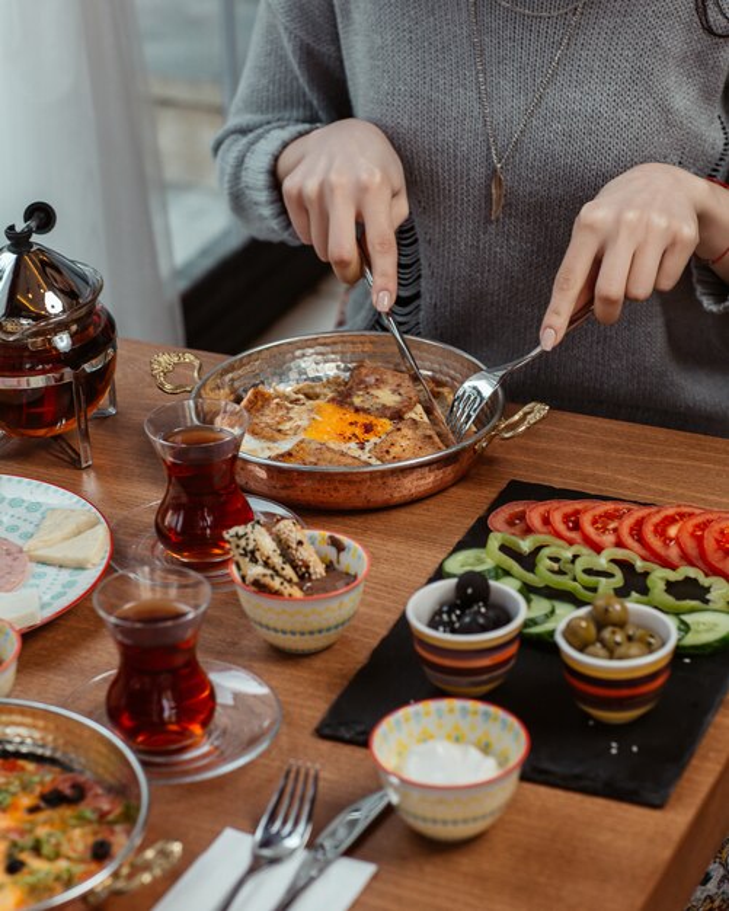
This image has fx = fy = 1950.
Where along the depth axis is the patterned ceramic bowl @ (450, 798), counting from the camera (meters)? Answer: Approximately 0.935 meters.
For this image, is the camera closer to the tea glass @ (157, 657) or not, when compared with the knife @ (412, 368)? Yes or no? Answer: Yes
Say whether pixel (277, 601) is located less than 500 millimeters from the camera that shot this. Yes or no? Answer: No
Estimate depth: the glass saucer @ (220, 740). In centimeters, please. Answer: Close to 102.6 centimeters.
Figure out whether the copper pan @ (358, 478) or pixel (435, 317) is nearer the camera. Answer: It looks like the copper pan @ (358, 478) is nearer.
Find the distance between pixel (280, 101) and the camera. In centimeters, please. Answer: I'd estimate 153.5 centimeters.
